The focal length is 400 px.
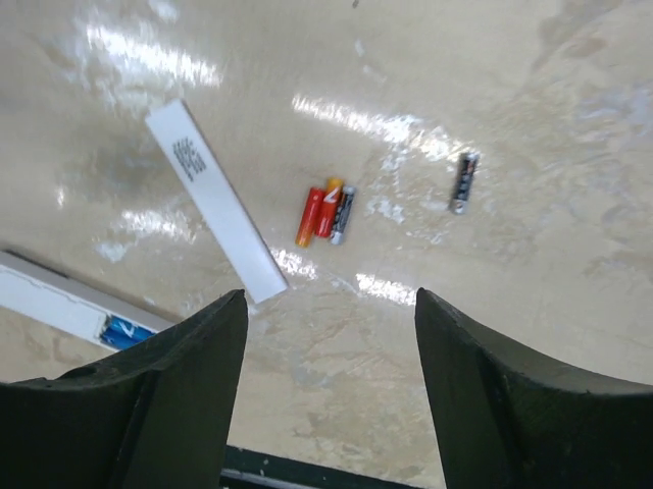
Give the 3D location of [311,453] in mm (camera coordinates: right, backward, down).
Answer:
(-20, -340, 173)

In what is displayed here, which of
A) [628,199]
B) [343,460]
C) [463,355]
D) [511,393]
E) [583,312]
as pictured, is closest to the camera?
[511,393]

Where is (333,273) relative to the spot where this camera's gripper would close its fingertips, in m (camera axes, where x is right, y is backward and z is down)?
(0.000, -0.152, -0.001)

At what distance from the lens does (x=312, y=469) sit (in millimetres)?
345

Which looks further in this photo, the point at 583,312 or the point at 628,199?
the point at 583,312

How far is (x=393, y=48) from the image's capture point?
26.6 cm

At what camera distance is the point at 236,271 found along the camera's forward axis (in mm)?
299

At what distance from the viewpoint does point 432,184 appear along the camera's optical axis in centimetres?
28.8

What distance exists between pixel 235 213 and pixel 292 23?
0.434ft

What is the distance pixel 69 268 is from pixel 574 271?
1.253 ft

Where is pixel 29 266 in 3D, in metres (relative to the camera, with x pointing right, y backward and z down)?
(-0.215, -0.279, 0.011)

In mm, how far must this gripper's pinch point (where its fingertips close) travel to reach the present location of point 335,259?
150

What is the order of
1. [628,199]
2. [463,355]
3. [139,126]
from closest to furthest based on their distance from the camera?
[463,355] < [139,126] < [628,199]

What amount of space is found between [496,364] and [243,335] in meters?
0.09

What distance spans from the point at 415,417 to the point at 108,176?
30.2cm

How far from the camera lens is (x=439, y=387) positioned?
11.6cm

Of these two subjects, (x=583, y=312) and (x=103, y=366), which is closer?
(x=103, y=366)

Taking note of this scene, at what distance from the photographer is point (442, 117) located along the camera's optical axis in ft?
0.91

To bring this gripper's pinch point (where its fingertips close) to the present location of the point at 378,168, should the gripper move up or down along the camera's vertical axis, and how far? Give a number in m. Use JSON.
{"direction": "up", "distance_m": 0.076}

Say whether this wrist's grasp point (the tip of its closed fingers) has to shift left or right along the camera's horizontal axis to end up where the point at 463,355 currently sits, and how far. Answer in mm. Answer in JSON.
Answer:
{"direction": "right", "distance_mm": 32}

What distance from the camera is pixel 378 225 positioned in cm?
29.4

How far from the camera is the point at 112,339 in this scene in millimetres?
284

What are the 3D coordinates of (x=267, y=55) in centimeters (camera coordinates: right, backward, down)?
(-4.4, -26.5, -13.0)

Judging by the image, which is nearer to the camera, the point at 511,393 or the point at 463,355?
the point at 511,393

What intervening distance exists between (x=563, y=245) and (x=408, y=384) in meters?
0.16

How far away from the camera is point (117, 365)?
7.9cm

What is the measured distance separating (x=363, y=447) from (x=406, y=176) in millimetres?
229
